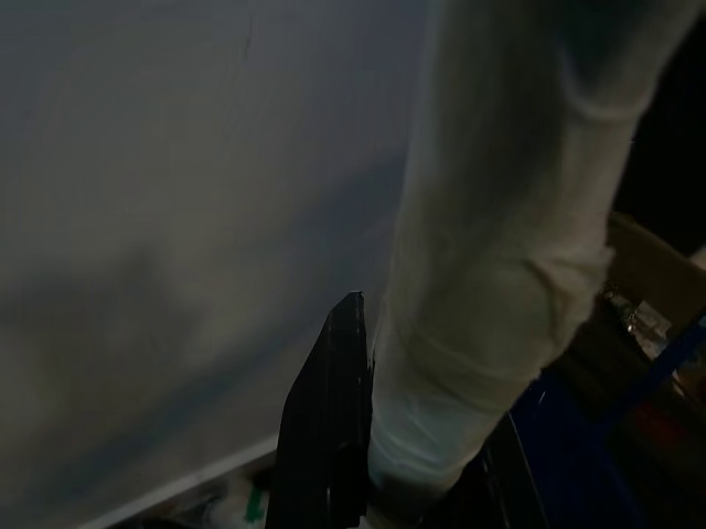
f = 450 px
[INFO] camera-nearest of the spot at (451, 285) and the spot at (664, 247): the spot at (451, 285)
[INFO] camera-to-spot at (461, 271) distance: 2.2 inches
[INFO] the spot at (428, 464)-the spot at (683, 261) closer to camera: the spot at (428, 464)
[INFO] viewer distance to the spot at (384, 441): 2.4 inches
